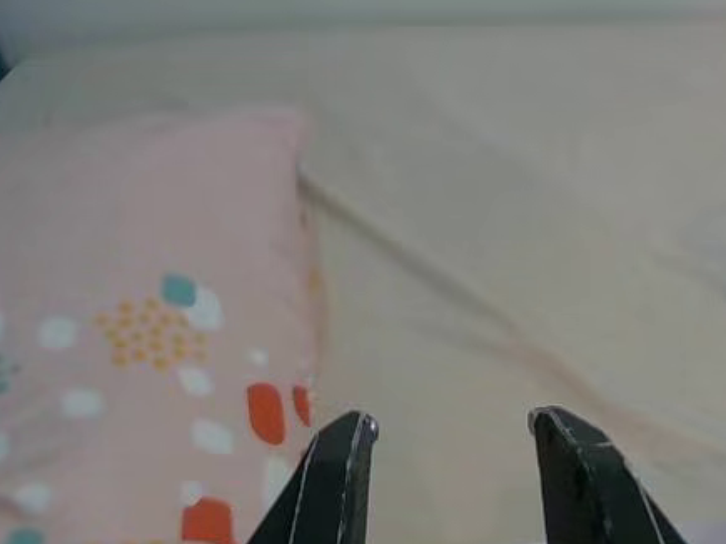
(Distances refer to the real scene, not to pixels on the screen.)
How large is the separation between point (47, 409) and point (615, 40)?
2.635 ft

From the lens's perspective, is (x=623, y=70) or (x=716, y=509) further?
(x=623, y=70)

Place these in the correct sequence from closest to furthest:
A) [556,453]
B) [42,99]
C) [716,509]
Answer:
[556,453]
[716,509]
[42,99]

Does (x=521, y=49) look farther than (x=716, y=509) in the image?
Yes

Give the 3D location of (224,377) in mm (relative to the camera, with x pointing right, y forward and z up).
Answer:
(-76, 380, -59)

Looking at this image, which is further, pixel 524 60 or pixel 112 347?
pixel 524 60

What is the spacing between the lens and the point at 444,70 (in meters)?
0.826

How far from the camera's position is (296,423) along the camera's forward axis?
1.279 ft

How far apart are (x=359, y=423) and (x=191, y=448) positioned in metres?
0.257

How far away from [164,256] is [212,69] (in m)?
0.469

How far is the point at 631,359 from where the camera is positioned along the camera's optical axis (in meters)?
0.498

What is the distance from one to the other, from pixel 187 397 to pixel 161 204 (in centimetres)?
17.2

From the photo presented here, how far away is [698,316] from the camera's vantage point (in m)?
0.527

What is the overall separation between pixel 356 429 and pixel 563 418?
0.031 meters

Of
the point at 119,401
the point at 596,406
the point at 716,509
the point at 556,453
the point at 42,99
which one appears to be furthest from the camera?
the point at 42,99

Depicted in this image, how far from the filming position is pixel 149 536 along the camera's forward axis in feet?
0.979

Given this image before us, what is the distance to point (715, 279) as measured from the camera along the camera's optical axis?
1.825 ft

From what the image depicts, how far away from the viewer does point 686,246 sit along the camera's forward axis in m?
0.587

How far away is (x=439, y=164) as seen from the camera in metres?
0.685

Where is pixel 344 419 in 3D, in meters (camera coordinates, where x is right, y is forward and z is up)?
(-0.003, 0.103, -0.022)

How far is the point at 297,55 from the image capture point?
860mm

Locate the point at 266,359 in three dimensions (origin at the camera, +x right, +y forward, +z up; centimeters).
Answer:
(-5.7, 40.7, -5.2)

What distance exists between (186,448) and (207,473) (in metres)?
0.016
